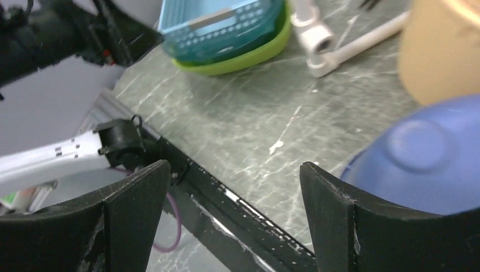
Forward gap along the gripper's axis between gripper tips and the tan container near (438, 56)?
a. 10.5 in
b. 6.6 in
b

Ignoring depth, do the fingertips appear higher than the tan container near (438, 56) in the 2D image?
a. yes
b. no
b

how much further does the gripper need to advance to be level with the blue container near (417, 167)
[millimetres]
6 mm

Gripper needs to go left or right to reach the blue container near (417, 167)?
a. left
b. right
b

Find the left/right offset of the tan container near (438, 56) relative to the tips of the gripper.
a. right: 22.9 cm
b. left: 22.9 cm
a

